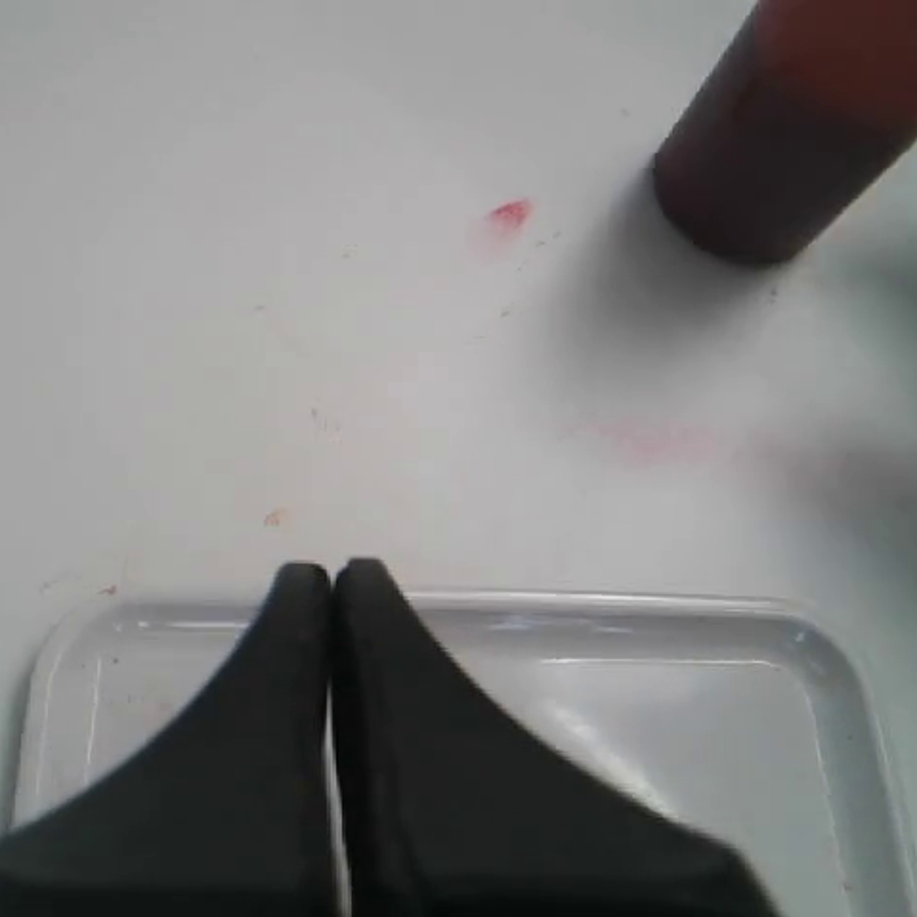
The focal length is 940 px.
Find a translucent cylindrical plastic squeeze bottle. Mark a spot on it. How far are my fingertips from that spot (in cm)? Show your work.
Where the fingertips would meet: at (336, 666), depth ≈ 12.0 cm
Translucent cylindrical plastic squeeze bottle: at (786, 136), depth ≈ 31.3 cm
Ahead = object depth − fingertip depth = 31.3 − 12.0 = 19.3 cm
Right of the fingertips ≈ 15.1 cm
Down from the fingertips ≈ -12.4 cm
Total distance = √(ahead² + right² + down²) = √(19.3² + 15.1² + (-12.4)²) = 27.5 cm
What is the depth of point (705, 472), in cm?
33.6
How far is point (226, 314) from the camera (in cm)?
34.1
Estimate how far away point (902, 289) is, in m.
0.38
